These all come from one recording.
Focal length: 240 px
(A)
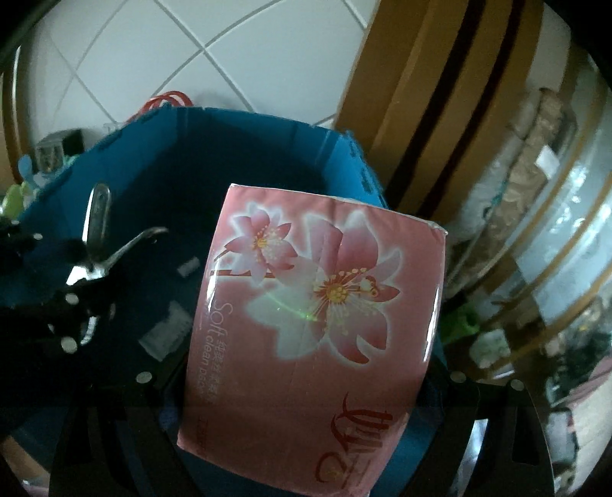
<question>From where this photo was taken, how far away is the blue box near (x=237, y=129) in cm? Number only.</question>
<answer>39.4</answer>
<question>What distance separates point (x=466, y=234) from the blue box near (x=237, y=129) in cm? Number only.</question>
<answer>72.4</answer>
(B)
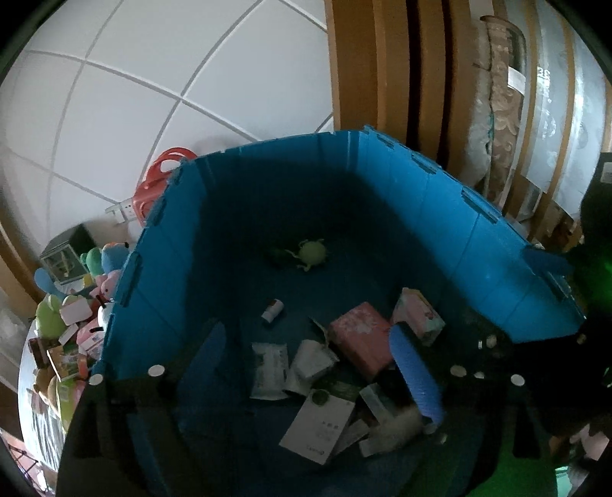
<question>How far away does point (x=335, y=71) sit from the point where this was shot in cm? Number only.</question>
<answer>46.0</answer>
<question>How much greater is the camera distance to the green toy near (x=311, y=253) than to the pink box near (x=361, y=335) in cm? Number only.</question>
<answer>16.8</answer>
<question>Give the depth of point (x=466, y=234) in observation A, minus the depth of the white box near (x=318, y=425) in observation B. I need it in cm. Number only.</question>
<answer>35.8</answer>
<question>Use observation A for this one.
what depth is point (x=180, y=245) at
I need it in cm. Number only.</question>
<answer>42.6</answer>
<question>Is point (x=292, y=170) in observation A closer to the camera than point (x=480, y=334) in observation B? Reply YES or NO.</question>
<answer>NO.</answer>
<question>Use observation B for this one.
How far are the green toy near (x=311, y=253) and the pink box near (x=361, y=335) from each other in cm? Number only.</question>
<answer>22.5</answer>
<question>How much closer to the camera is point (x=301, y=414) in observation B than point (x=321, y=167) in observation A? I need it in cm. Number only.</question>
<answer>16.4</answer>
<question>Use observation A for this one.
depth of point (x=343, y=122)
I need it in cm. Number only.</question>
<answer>53.5</answer>
